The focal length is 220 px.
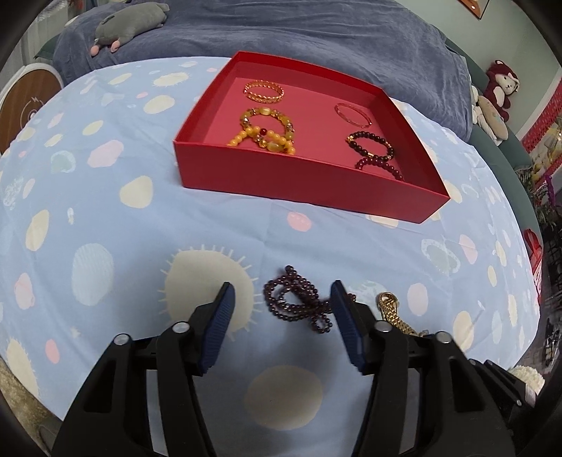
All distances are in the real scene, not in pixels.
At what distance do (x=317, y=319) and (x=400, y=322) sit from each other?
0.073m

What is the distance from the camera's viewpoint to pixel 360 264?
0.162 metres

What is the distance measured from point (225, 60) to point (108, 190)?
351 millimetres

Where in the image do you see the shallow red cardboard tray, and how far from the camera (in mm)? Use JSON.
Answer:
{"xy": [309, 183], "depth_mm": 155}

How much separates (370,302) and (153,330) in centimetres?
15.4

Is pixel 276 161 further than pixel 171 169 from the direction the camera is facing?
No

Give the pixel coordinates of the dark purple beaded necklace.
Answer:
(299, 304)

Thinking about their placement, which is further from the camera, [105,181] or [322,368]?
[105,181]

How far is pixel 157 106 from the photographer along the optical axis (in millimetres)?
212

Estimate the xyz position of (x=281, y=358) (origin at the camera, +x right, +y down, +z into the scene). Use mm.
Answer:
(0, 81, 119)

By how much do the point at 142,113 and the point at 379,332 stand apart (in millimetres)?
309

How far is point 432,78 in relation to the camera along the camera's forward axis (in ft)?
2.572

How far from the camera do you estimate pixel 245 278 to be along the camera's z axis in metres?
0.140

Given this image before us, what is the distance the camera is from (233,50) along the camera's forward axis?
22.95 inches

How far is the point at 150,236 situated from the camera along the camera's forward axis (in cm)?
13.7

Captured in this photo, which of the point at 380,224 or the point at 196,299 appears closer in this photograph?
the point at 196,299

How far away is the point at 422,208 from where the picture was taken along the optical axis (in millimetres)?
177

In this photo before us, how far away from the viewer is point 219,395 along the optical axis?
98 millimetres

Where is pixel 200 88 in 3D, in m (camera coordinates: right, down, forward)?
(-0.117, -0.203, 0.249)
